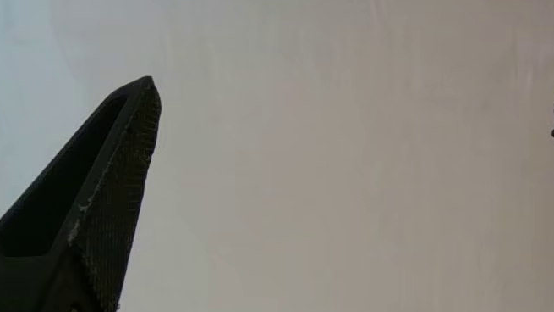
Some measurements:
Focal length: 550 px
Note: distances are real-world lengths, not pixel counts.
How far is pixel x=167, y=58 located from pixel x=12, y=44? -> Somewhere around 11.4 cm.
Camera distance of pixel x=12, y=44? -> About 38.5 cm.
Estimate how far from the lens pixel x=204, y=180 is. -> 37.2 cm, roughly.
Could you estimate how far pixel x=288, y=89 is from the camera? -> Estimated at 35.0 cm.
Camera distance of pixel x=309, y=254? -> It's about 37.1 cm away.
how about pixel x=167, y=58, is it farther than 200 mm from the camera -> Yes
